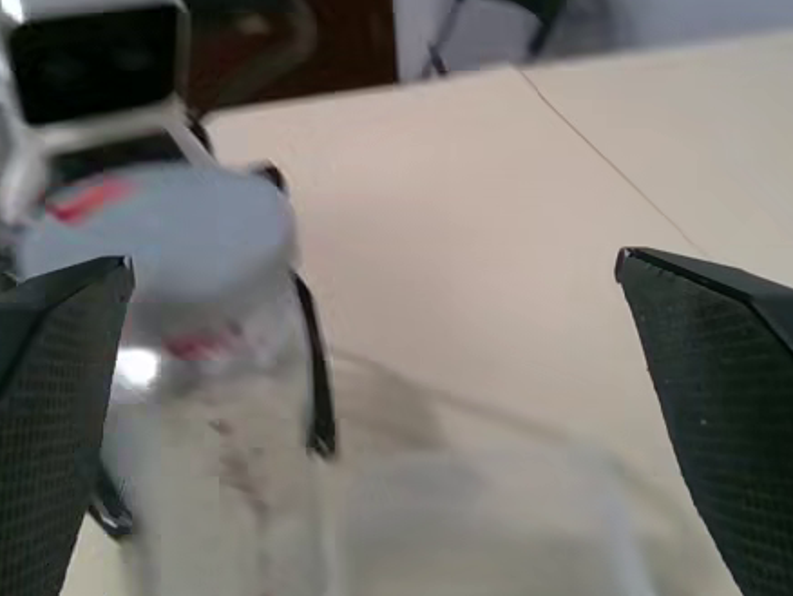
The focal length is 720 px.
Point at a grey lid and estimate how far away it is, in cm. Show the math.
Position in the image: (203, 232)
Edge pixels: (19, 249), (294, 249)
Apparent size = 294 − 19 = 275 px
Actual size ≈ 4.9 cm
Distance from the camera = focal length × actual size ÷ apparent size = 720 × 4.9 ÷ 275 = 12.8 cm
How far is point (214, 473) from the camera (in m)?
0.13
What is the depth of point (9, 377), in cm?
6.4
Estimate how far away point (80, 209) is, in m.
0.14
